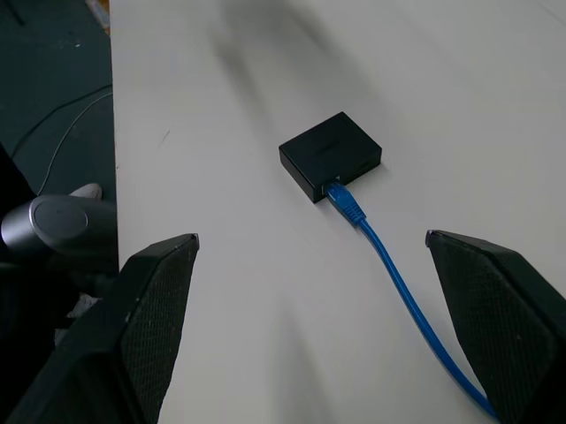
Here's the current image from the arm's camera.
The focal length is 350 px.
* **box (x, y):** x=331, y=152
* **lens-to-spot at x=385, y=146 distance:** 25 centimetres
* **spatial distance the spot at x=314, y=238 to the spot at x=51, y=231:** 29 centimetres
